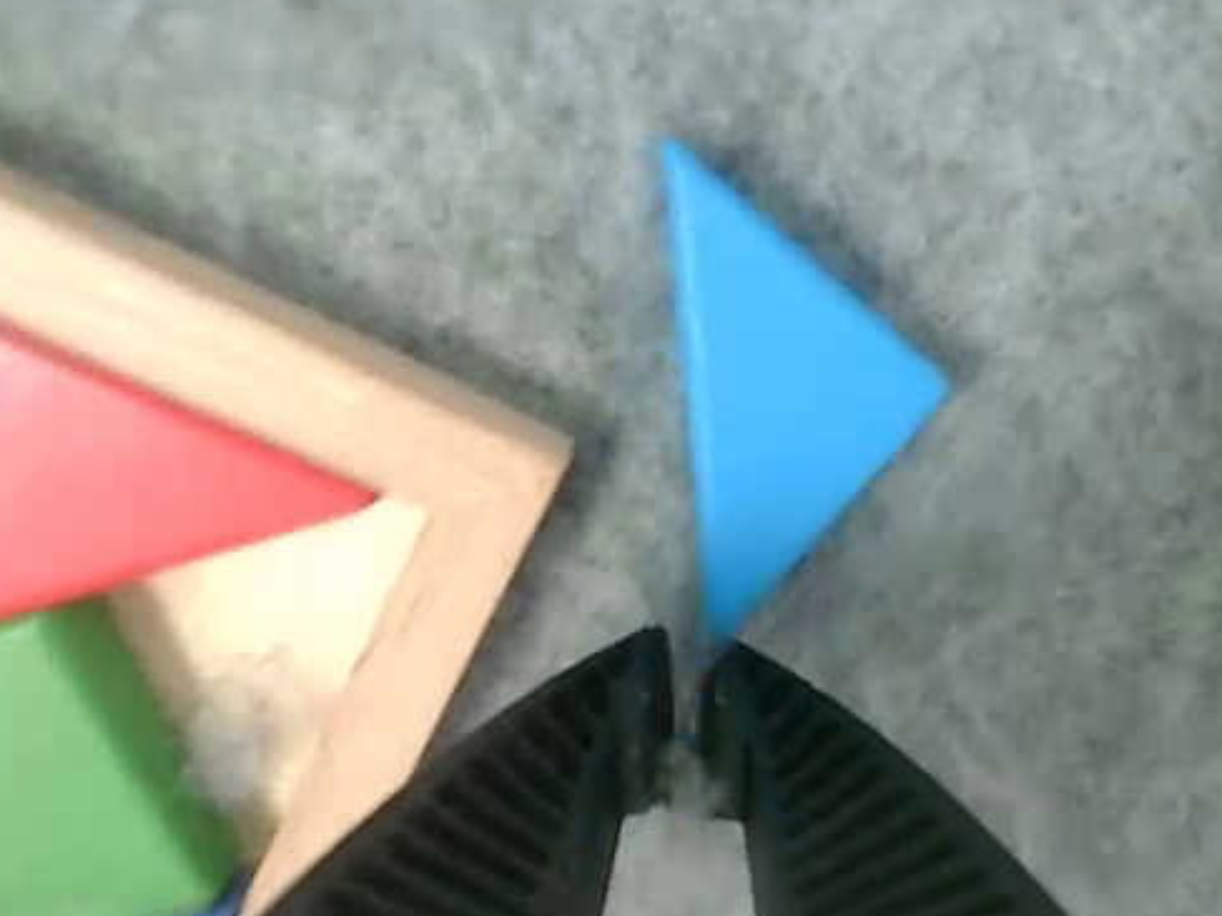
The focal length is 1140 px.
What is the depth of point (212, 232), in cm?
10.6
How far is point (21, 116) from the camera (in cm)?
10.2
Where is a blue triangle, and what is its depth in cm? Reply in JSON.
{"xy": [786, 380], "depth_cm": 10.6}
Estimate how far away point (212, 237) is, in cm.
10.6
